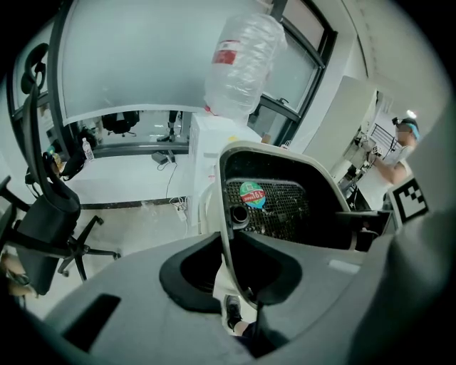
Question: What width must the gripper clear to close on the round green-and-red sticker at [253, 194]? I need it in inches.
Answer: 2.0

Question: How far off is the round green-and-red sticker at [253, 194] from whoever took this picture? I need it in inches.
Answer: 7.0

